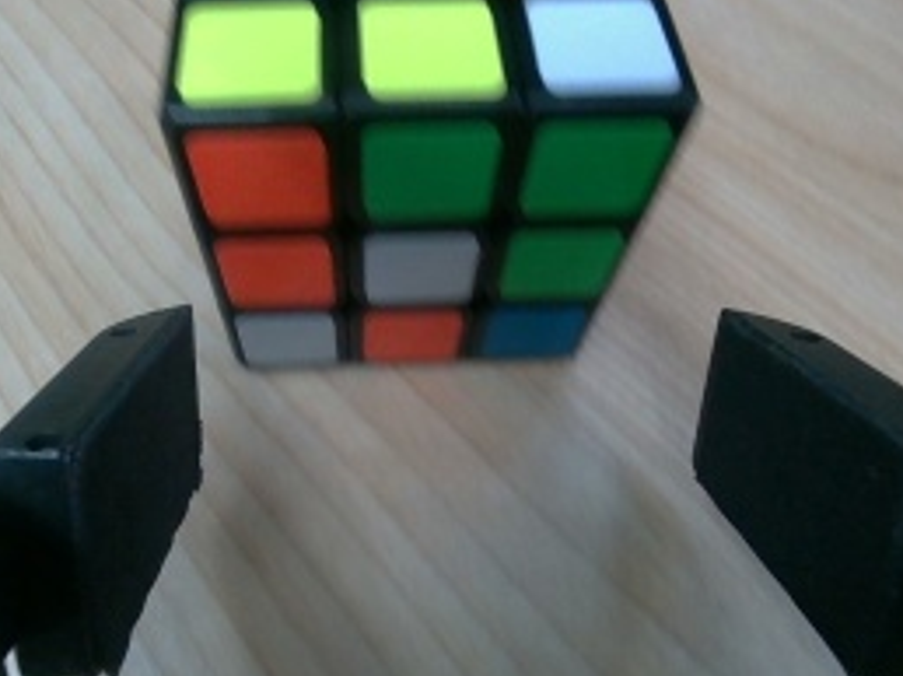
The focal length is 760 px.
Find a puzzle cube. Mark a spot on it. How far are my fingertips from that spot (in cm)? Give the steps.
Where the fingertips would meet: pixel (433, 369), depth ≈ 11.2 cm
Puzzle cube: pixel (428, 124), depth ≈ 7.8 cm
Forward = object depth - fingertip depth = 7.8 - 11.2 = -3.4 cm
Right of the fingertips ≈ -0.3 cm
Down from the fingertips ≈ -2.7 cm
Straight-line distance = √(forward² + right² + down²) = √((-3.4)² + (-0.3)² + (-2.7)²) = 4.4 cm
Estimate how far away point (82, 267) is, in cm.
13.5
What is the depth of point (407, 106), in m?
0.08
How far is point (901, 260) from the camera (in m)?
0.14
